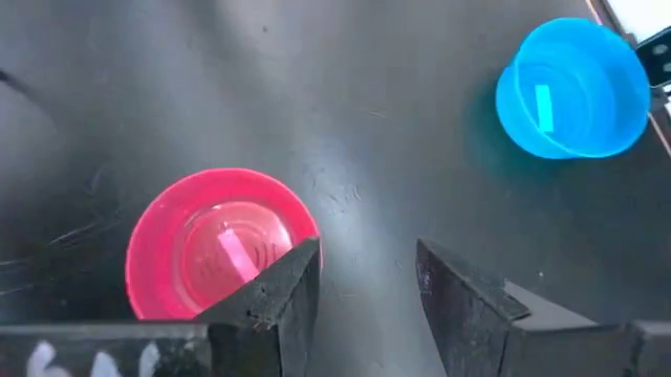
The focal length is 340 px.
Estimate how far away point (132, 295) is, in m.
0.195
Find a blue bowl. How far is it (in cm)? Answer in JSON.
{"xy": [574, 85], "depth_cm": 31.3}
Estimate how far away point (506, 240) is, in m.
0.283
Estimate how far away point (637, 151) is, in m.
0.318
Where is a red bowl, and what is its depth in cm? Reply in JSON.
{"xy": [224, 221], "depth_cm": 25.1}
